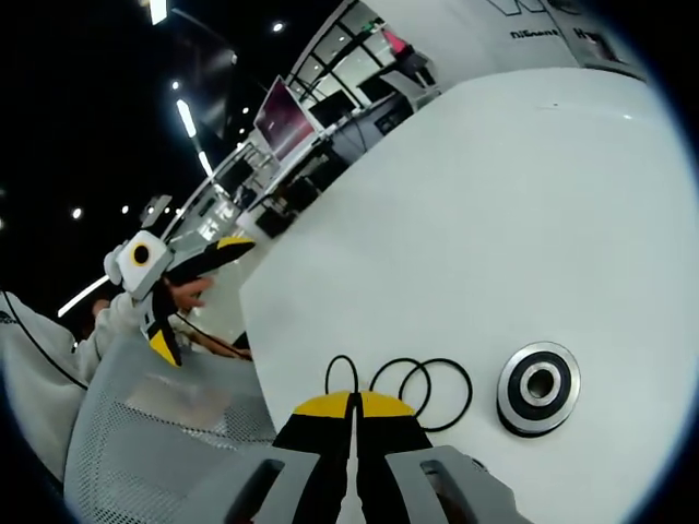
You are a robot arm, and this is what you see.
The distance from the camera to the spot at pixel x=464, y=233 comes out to 6.9 in.
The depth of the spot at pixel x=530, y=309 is 4.1 in.
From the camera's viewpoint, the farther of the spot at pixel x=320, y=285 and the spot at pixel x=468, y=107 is the spot at pixel x=468, y=107.
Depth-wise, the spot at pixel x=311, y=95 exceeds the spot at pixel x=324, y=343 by 120.6 in.
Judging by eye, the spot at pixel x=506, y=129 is 9.1 in from the camera.
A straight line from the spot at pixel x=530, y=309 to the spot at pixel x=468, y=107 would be 20.8 in long.
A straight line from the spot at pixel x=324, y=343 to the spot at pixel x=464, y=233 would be 6.1 in long.
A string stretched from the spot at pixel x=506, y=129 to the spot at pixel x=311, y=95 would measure 177.2 in.
